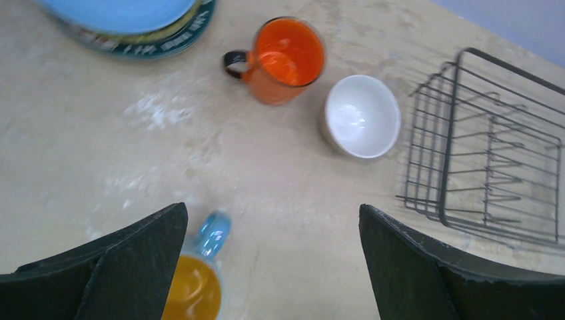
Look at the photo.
Input: Is the handle at (210, 237) located on the left relative to the gripper in this image? (Y/N)
Output: Y
Input: Would the hand remain short of the handle at (210, 237) following a 2 centimeters forward move along its axis? (Y/N)
Output: Y
Input: how far is the white bowl at (362, 111) off the gripper centerline, left or right (cm)? Positive means left.
Output: -12.2
Input: How far in front of the end effector tip, along its axis, is the white bowl at (362, 111) (cm)?
Output: 26.7
Input: Quick sanity check: is the mug at (285, 60) closer than 50 centimeters to the end effector tips? (Y/N)
Output: Y
